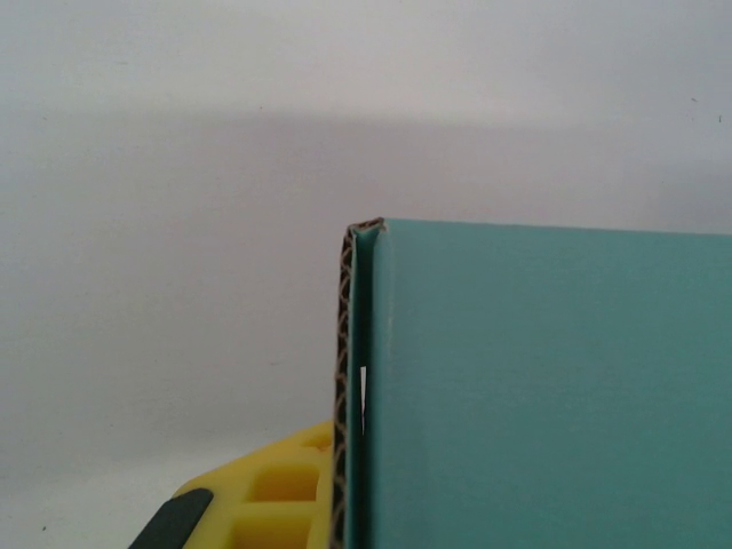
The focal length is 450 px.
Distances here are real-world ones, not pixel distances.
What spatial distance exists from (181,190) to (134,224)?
0.023 m

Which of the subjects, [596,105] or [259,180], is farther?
[596,105]

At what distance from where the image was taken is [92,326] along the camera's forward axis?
6.19 inches

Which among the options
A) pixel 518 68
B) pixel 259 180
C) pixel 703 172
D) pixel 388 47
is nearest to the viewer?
pixel 259 180

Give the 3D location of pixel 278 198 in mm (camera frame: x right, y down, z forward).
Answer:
(-37, -34, 198)

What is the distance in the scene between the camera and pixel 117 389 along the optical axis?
6.06 inches

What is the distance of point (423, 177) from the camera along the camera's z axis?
0.231 metres

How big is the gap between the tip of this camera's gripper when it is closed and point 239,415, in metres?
0.088

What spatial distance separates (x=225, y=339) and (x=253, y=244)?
41mm

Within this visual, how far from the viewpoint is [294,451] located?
7.6 cm

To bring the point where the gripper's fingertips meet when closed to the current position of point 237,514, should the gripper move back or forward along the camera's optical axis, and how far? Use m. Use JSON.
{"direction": "back", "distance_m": 0.034}

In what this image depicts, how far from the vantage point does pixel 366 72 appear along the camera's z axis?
0.240 meters

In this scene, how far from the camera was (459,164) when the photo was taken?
24.2 cm

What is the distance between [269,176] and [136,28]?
91mm

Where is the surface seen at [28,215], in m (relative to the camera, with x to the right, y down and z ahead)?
(-0.121, -0.021, 0.161)

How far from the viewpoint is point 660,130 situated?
12.62 inches

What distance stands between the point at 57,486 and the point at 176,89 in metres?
0.160

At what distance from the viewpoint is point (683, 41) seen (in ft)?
1.226

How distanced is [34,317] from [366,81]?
0.606 feet

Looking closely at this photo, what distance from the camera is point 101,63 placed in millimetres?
189

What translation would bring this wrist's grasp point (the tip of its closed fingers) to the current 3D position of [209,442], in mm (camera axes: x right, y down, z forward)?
(-56, 25, 66)

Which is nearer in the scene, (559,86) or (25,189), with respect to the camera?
(25,189)

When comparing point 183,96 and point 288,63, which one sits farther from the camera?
point 288,63

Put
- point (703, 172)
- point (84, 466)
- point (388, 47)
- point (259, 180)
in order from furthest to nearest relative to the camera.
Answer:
point (703, 172) → point (388, 47) → point (259, 180) → point (84, 466)

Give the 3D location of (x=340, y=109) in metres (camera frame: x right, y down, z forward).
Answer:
(-0.011, -0.083, 0.226)

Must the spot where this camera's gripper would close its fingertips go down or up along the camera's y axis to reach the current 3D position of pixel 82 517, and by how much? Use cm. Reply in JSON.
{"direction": "down", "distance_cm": 4.2}

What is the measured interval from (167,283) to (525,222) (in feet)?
0.602
